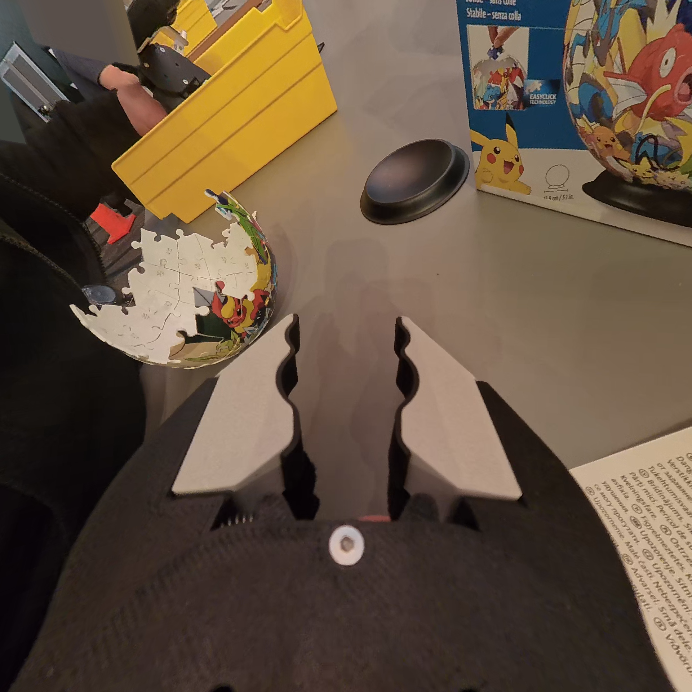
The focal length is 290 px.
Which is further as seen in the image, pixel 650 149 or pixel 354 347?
pixel 354 347

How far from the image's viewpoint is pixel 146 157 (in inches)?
13.98

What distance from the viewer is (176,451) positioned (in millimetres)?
69

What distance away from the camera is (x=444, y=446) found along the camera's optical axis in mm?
72

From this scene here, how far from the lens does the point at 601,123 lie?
127mm

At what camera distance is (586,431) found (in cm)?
12.3

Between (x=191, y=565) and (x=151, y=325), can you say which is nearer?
(x=191, y=565)

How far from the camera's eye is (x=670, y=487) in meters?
0.104

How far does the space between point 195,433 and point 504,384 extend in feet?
0.451

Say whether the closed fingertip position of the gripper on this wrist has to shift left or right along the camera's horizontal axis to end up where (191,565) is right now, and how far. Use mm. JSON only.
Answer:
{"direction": "left", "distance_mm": 25}

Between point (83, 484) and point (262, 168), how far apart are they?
40.7 centimetres

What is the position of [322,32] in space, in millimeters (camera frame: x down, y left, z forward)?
(-641, 49, 593)

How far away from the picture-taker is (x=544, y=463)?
68 mm

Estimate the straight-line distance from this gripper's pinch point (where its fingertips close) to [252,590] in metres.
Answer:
0.121

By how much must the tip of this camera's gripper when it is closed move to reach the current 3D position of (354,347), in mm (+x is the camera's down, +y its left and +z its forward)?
(16, -5, 44)

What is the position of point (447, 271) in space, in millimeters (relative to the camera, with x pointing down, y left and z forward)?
(-49, -67, 191)

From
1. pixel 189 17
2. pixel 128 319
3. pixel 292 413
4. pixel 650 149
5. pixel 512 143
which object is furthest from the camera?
pixel 189 17

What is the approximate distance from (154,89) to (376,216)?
0.363 m

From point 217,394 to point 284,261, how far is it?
21.9 cm

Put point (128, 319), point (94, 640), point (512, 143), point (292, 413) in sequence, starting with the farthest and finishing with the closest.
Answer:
point (128, 319), point (512, 143), point (292, 413), point (94, 640)

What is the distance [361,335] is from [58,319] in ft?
0.745

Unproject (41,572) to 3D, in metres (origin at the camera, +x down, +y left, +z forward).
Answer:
(0.139, 0.186, 0.178)

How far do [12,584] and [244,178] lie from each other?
449 millimetres

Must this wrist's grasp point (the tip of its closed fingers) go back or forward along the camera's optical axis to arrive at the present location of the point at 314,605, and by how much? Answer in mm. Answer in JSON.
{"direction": "back", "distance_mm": 110}

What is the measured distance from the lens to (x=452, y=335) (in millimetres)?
169

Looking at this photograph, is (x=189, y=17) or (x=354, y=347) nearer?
(x=354, y=347)

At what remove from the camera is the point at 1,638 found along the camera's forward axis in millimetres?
164
